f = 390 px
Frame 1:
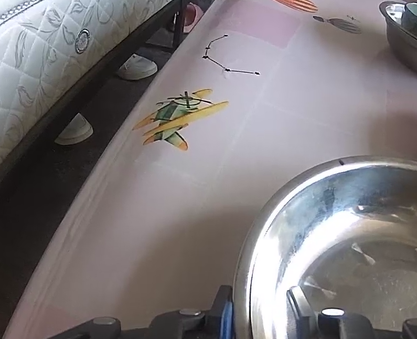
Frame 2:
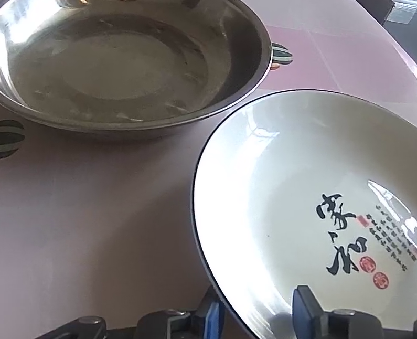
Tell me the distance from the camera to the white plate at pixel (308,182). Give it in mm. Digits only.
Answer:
205
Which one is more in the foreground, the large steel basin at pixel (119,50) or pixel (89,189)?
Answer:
pixel (89,189)
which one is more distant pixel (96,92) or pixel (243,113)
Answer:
pixel (96,92)
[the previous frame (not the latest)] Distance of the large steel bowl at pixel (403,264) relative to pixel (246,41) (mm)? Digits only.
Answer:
258
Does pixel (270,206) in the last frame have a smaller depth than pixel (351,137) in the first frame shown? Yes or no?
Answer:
Yes.
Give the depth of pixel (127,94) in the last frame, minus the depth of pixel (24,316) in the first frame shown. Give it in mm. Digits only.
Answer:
74
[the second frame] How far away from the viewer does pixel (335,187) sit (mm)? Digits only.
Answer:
206
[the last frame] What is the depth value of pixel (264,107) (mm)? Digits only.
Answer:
205
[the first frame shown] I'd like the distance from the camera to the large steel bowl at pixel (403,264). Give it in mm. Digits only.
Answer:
181
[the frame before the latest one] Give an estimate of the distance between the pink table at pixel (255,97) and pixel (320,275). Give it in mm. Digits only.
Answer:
162
